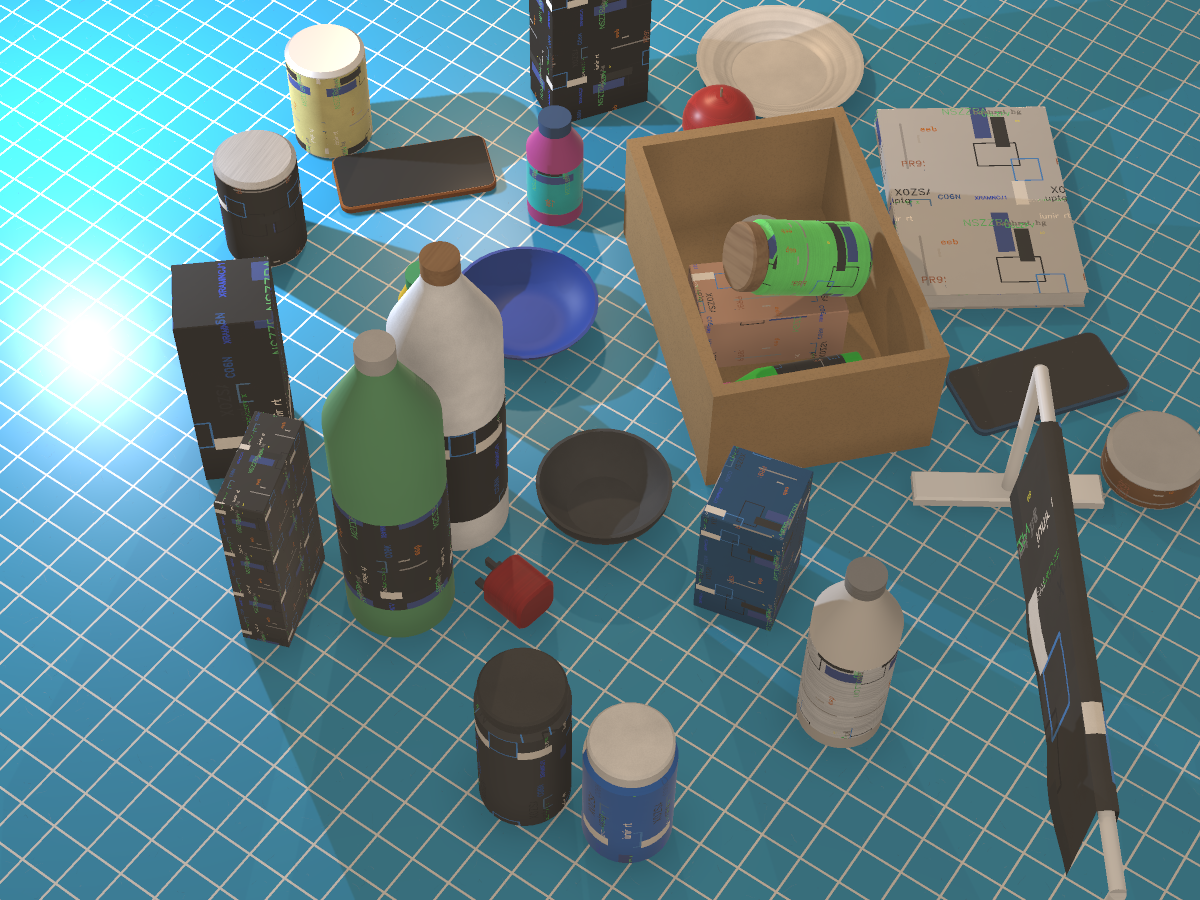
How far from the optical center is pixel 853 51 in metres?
2.101

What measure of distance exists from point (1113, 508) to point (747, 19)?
65.8cm

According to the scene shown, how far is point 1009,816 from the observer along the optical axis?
1.609 meters

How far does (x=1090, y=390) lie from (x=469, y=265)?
561 mm

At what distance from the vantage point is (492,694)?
1493 millimetres

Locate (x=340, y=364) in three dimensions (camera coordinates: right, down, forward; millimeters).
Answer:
(-229, -76, 1870)

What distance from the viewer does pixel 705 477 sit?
1.788 m

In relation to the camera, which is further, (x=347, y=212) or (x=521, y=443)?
(x=347, y=212)

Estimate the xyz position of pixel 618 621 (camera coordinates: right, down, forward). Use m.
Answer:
(0.015, 0.139, 1.711)

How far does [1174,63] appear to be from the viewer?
2123 millimetres

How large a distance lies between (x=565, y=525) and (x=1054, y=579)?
0.400 metres

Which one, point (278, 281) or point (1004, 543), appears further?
point (278, 281)

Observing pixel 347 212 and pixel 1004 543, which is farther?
pixel 347 212

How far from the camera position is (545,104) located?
2.053 m

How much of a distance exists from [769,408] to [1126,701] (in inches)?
14.44

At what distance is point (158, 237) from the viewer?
6.427 ft

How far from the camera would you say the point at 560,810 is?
1599mm
